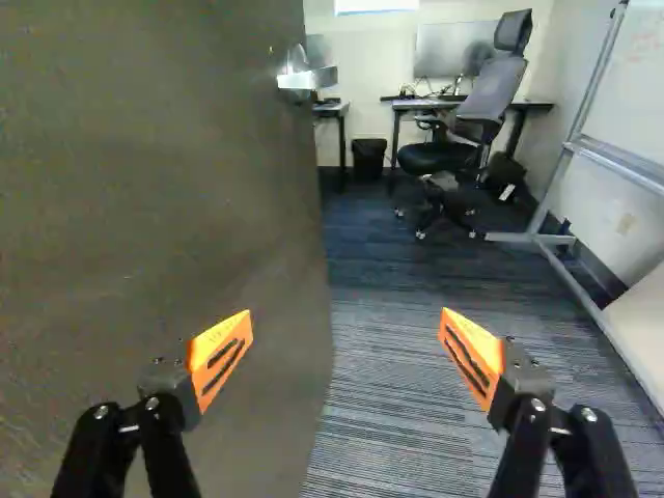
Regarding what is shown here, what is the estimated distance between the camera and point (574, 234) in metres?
1.58

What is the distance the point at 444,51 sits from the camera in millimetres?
2017

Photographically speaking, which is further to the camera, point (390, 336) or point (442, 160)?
point (442, 160)

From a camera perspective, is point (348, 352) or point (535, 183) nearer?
point (348, 352)

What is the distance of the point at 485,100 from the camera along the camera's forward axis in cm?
145.9

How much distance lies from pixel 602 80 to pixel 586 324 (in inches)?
44.39

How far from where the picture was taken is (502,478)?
0.256 ft

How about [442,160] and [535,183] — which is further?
[535,183]

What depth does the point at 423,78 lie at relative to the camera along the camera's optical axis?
219.6cm

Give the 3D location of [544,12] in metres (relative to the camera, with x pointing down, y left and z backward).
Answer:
(-2.013, -1.659, -1.905)

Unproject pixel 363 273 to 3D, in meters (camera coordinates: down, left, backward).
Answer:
(0.085, -0.136, -1.503)

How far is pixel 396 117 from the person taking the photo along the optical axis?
2383 millimetres

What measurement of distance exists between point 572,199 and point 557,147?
49.3 centimetres

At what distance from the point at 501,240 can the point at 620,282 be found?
1.986 ft

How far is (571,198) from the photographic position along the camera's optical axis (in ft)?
5.34

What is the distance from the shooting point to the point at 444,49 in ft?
6.59

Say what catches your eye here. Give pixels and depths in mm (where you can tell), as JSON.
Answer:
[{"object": "desk", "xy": [423, 105], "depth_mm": 1966}, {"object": "whiteboard stand", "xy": [549, 241], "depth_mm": 1566}, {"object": "handle", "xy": [309, 79]}, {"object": "chair", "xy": [440, 159], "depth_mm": 1512}, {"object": "bin", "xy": [369, 159], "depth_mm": 2574}, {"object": "door", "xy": [165, 188]}]

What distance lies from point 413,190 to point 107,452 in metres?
2.64
